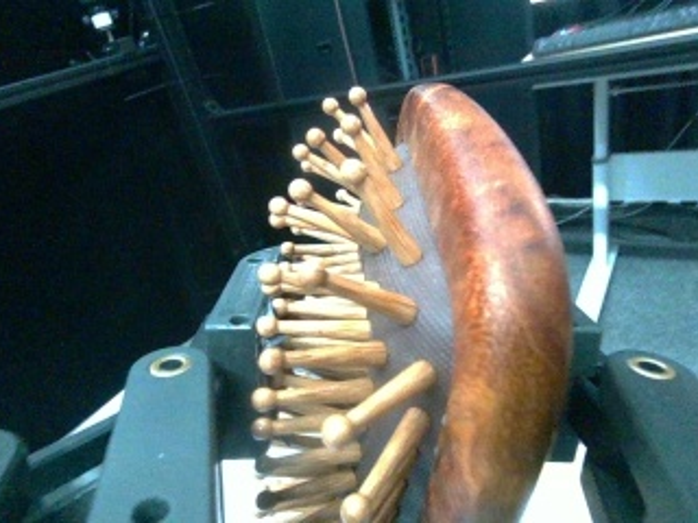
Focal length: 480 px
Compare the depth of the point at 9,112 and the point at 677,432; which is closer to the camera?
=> the point at 677,432
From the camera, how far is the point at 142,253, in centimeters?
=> roughly 130.0 cm
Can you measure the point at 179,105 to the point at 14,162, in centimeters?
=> roughly 46.4 cm
